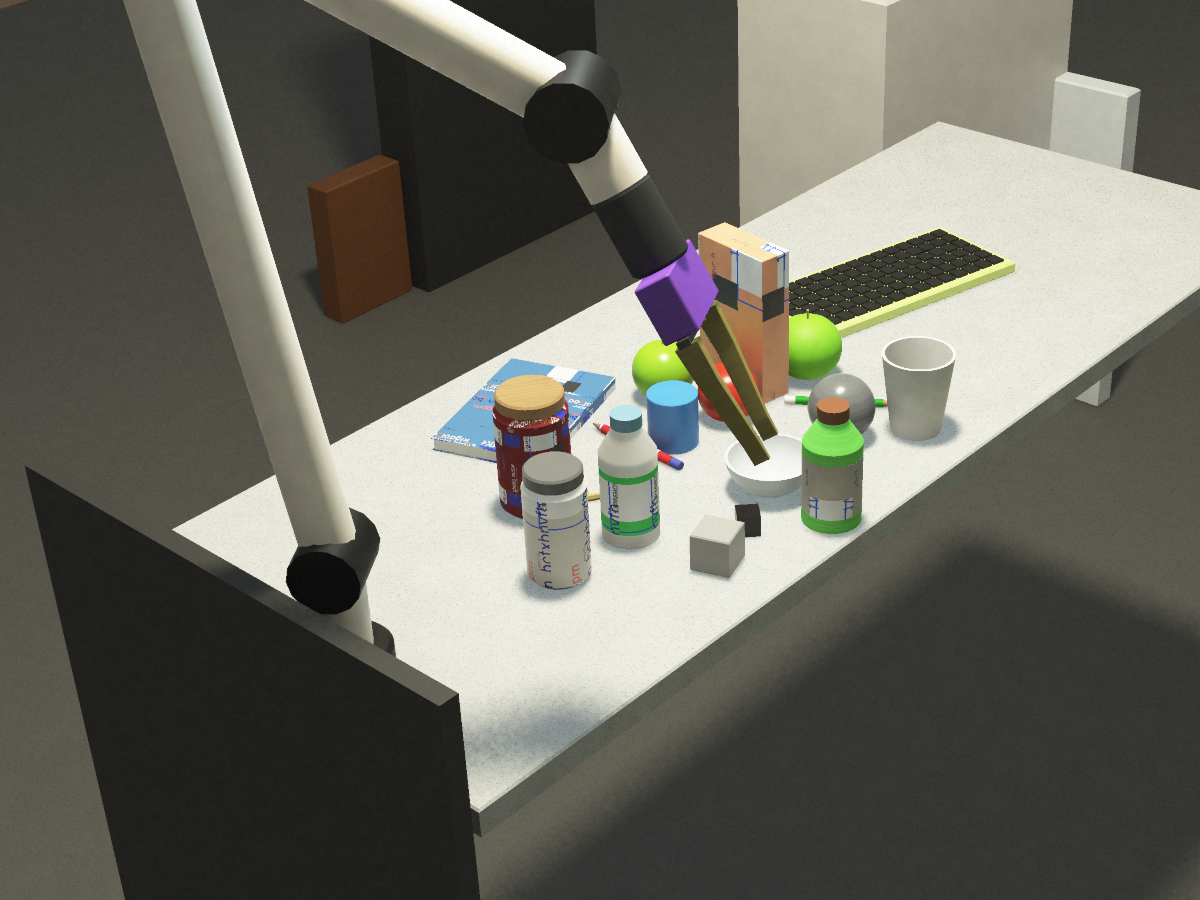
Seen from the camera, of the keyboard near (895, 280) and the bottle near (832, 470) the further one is the keyboard.
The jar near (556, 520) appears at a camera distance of one hundred seventy-six centimetres.
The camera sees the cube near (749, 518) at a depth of one hundred eighty-five centimetres.
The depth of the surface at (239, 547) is one hundred eighty-nine centimetres.
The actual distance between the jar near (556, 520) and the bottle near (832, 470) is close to twenty-seven centimetres.
